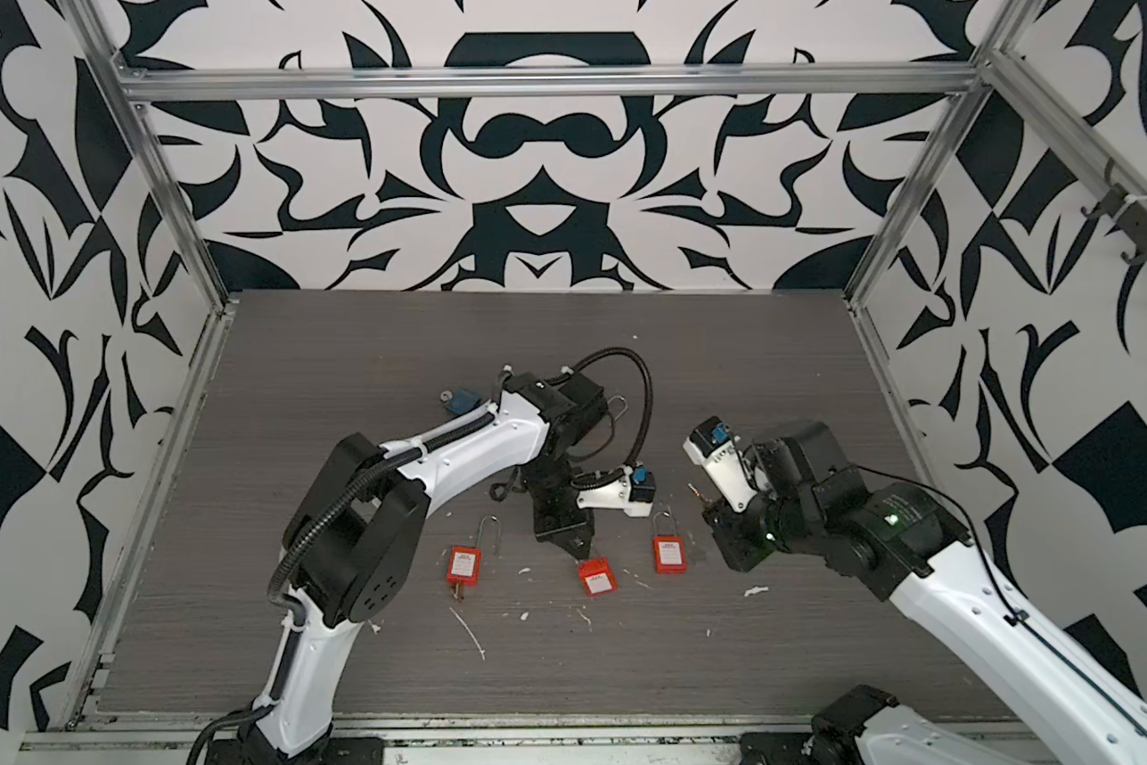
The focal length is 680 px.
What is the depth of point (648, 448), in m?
0.81
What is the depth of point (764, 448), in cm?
60.5
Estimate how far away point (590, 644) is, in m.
0.85
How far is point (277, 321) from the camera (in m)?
1.23
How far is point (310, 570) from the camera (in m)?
0.54
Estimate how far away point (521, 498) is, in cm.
79.5
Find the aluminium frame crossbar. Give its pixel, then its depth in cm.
(127, 84), 95.1 cm
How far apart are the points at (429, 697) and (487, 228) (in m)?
0.74
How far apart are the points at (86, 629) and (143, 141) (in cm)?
70.3
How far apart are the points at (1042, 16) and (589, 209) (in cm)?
64.9
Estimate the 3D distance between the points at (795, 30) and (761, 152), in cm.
19.0
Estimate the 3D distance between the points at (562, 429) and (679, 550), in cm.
33.3
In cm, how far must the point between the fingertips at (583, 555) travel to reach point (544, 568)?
8.1
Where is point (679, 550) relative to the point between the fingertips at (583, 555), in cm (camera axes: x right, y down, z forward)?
13.5, 0.7, 4.9
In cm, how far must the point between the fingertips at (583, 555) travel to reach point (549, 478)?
15.6
